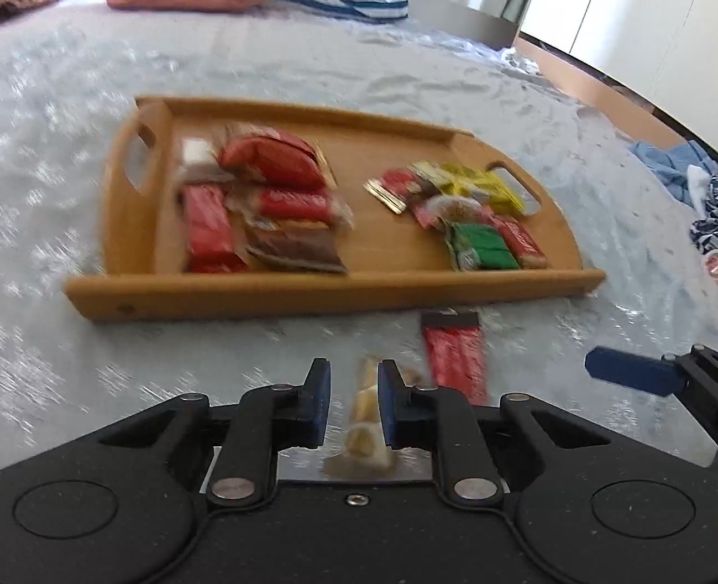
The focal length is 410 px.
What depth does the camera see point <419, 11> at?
It's 1437 mm away.
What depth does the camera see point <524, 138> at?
It's 597 mm away.
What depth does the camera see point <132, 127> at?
It's 248 mm away.
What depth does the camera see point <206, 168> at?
It's 259 mm away.
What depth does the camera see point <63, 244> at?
It's 200 mm away.
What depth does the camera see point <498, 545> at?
It's 49 mm away.
